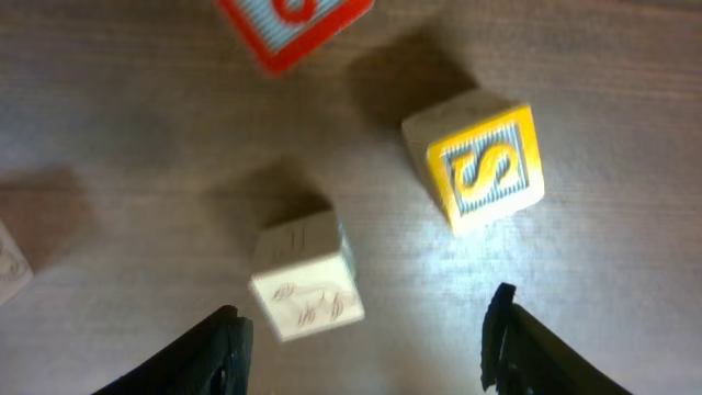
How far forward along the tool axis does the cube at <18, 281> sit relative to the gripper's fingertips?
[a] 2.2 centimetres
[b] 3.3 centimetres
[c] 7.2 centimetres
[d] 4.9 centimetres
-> b
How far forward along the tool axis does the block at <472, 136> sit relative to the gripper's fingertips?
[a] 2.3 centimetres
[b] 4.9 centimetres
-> a
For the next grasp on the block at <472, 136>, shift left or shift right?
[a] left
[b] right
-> b
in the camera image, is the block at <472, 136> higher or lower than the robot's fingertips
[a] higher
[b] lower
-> a
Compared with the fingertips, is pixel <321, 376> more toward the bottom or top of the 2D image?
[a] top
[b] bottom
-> b
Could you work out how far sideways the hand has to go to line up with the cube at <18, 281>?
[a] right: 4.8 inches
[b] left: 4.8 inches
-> b
